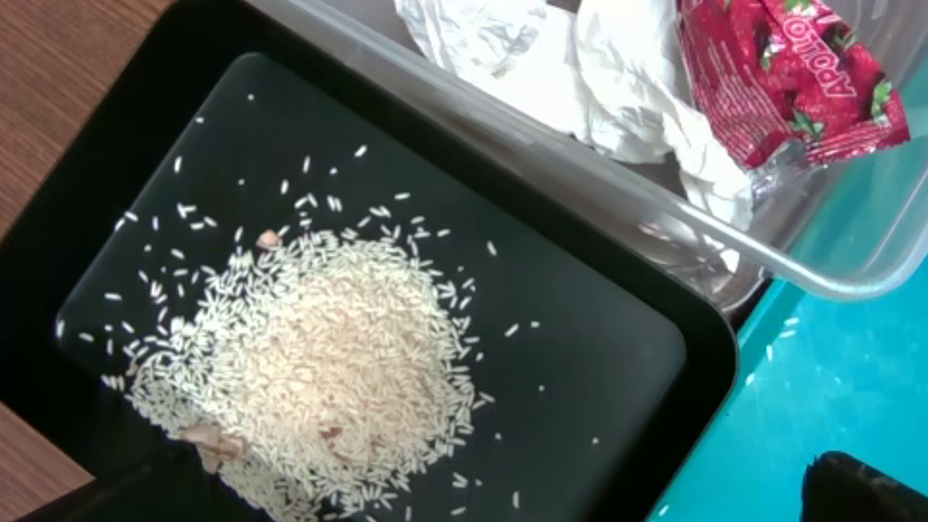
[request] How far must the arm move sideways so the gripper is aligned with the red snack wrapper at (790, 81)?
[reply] Roughly 95 millimetres to the right for the red snack wrapper at (790, 81).
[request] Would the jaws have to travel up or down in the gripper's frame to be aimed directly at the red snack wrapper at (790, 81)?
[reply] In the gripper frame, pointing straight at the red snack wrapper at (790, 81) requires the gripper to move up.
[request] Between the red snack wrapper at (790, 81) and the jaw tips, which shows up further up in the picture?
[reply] In the picture, the red snack wrapper at (790, 81) appears further up.
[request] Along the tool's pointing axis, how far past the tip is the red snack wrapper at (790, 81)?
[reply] 143 millimetres forward.
